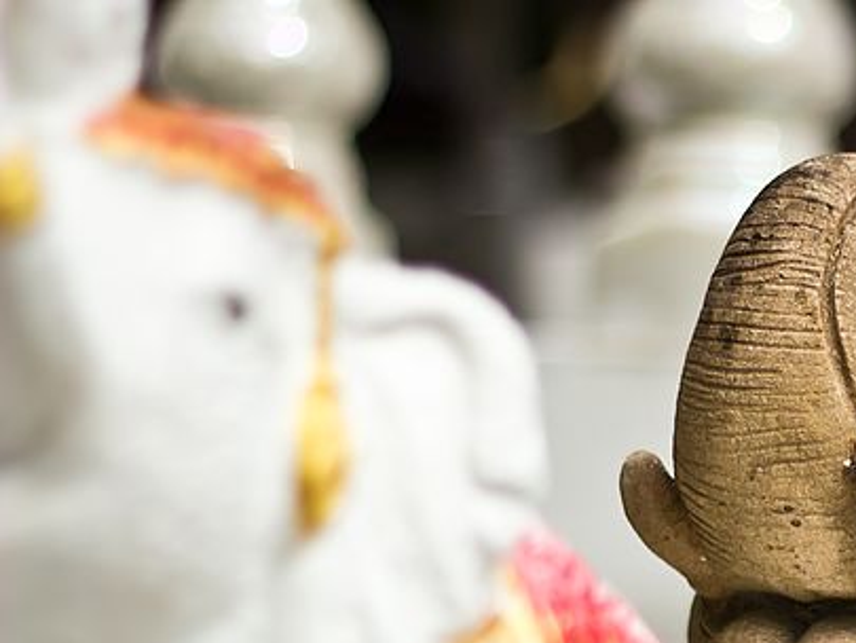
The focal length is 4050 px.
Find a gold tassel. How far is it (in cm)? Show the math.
Pixel: (322, 417)
Opposite edges: (313, 536), (330, 240)
Apparent size = sqrt((330 - 313)^2 + (536 - 240)^2) = 296 px
Physical size: about 6.7 cm
Depth = focal length * physical size / apparent size = 4050 * 6.7 / 296 = 91.7 cm
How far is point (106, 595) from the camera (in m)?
0.901
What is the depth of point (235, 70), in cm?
179.9
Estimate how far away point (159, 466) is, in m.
0.897
